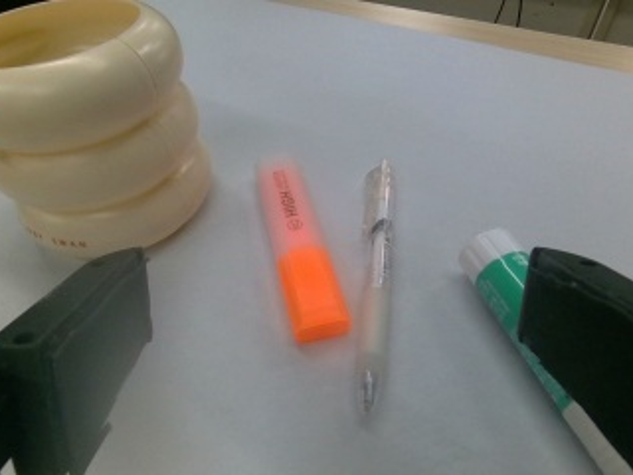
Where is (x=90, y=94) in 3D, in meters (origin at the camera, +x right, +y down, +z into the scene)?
(-0.084, -0.053, 0.155)

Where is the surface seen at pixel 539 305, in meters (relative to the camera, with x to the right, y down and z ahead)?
(0.045, 0.014, 0.089)

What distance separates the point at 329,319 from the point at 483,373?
0.06 m

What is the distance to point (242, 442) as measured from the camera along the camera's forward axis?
0.495ft

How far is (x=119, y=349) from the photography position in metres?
0.08

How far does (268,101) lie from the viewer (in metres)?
0.32

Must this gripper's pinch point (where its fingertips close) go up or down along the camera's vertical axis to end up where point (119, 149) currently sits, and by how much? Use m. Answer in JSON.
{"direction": "up", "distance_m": 0.043}

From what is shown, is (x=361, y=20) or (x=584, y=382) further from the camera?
(x=361, y=20)

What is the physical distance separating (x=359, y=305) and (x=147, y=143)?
0.379 feet

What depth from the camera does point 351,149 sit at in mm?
270

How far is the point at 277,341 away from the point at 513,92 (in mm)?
247

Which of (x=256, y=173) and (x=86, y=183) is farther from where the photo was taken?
(x=256, y=173)

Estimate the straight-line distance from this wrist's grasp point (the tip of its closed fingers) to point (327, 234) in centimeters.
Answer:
10.8

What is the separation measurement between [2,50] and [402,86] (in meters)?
0.25

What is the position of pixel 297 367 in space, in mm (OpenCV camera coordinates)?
(-8, 51, 170)

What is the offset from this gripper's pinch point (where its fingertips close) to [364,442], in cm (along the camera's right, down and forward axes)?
(1.3, 6.5, 3.7)

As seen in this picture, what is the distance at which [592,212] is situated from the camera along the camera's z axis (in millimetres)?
223

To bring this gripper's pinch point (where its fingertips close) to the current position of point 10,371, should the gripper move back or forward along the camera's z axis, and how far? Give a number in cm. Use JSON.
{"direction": "back", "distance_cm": 5.5}

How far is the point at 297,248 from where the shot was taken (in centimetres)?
19.6

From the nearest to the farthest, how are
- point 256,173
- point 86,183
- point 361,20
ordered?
point 86,183 → point 256,173 → point 361,20

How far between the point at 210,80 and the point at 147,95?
0.624 feet

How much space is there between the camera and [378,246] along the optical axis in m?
0.20

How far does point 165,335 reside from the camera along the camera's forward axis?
0.18 meters

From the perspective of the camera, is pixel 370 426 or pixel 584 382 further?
pixel 370 426

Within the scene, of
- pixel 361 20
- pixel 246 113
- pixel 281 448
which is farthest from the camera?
pixel 361 20

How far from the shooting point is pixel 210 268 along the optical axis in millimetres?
208

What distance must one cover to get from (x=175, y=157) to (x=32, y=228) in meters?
0.08
